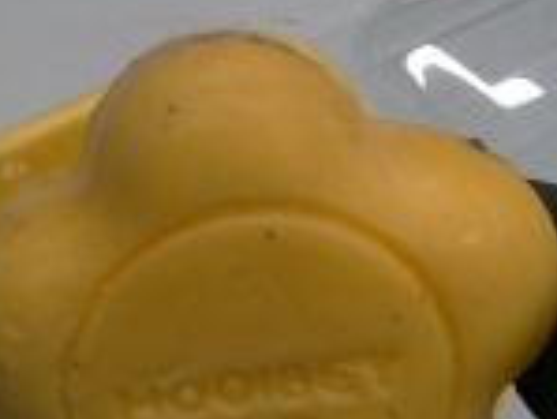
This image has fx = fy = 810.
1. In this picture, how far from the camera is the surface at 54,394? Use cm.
7.0
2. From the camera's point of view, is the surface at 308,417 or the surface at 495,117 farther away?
surface at 495,117
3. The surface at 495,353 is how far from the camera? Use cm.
7.6
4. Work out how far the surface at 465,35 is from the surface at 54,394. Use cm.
18.6
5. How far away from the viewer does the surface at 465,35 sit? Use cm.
23.0
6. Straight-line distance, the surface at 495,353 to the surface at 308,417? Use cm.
1.8
